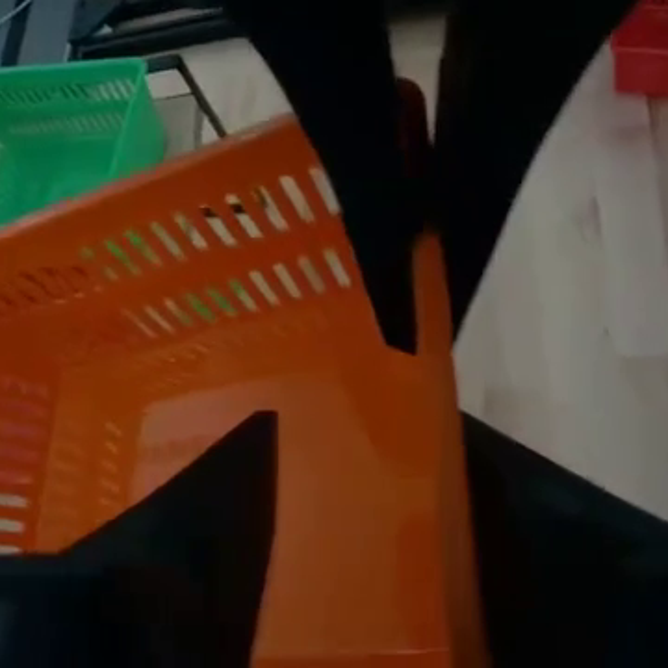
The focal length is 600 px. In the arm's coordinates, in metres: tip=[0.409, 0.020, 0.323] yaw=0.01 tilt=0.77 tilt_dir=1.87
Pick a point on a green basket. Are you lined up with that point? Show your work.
Green basket: pixel (45, 130)
Spot straight below the gripper: (459, 542)
Gap right in the picture ≈ -0.246 m
Gap up in the picture ≈ 0.264 m
Picture right, in the arm's axes = (cos(yaw), sin(yaw)) = (cos(0.01), sin(0.01)) = (1.000, 0.010)
Picture up, in the arm's axes = (-sin(yaw), cos(yaw)) = (-0.010, 1.000)
Move = gap right × picture right + gap up × picture up = -0.246 × (1.000, 0.010) + 0.264 × (-0.010, 1.000) = (-0.249, 0.262) m
Goal = tip + move = (0.409, 0.020) + (-0.249, 0.262) = (0.160, 0.282) m
Distance to move = √((-0.249)² + 0.262²) = 0.361 m
Lined up (within 0.02 m)? 0.361 ≥ 0.02, so no
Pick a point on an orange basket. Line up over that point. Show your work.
Orange basket: pixel (75, 346)
Spot straight below the gripper: (459, 542)
Gap right in the picture ≈ -0.124 m
Gap up in the picture ≈ 0.060 m
Picture right, in the arm's axes = (cos(yaw), sin(yaw)) = (cos(0.01), sin(0.01)) = (1.000, 0.010)
Picture up, in the arm's axes = (-sin(yaw), cos(yaw)) = (-0.010, 1.000)
Move = gap right × picture right + gap up × picture up = -0.124 × (1.000, 0.010) + 0.060 × (-0.010, 1.000) = (-0.125, 0.059) m
Goal = tip + move = (0.409, 0.020) + (-0.125, 0.059) = (0.284, 0.079) m
Distance to move = √((-0.125)² + 0.059²) = 0.138 m
Lined up to begin with (within 0.02 m)? 0.138 ≥ 0.02, so no
